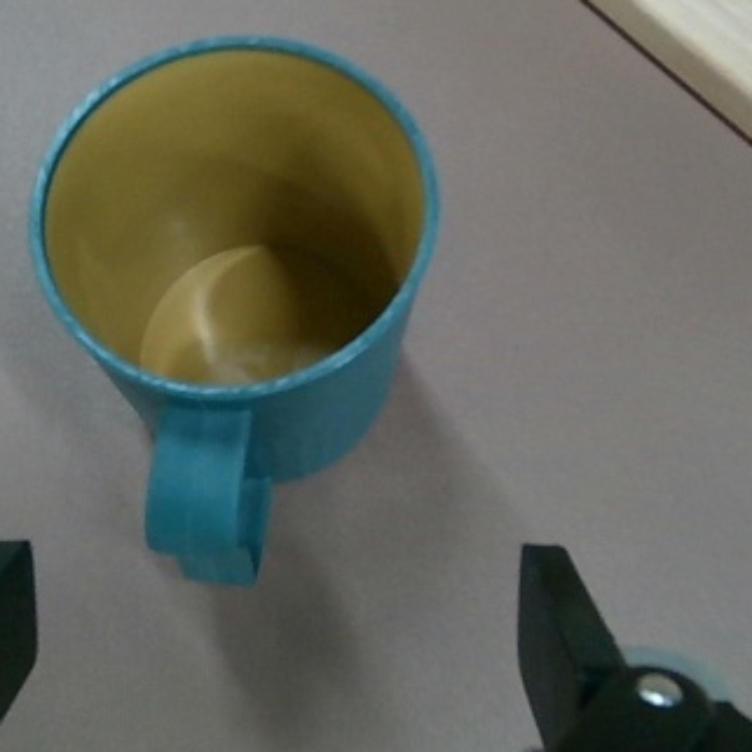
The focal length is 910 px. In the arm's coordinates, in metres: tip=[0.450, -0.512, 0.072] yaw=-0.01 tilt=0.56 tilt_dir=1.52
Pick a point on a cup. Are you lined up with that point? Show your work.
Cup: pixel (230, 251)
Spot straight below the gripper: (289, 641)
Offset right in the picture ≈ -0.019 m
Offset up in the picture ≈ 0.112 m
Picture right, in the arm's axes = (cos(yaw), sin(yaw)) = (cos(-0.01), sin(-0.01)) = (1.000, -0.010)
Picture up, in the arm's axes = (-sin(yaw), cos(yaw)) = (0.010, 1.000)
Move = offset right × picture right + offset up × picture up = -0.019 × (1.000, -0.010) + 0.112 × (0.010, 1.000) = (-0.018, 0.112) m
New position = tip + move = (0.450, -0.512) + (-0.018, 0.112) = (0.432, -0.400) m
Length of the move = √((-0.018)² + 0.112²) = 0.113 m
Lined up (within 0.02 m)? 0.113 ≥ 0.02, so no
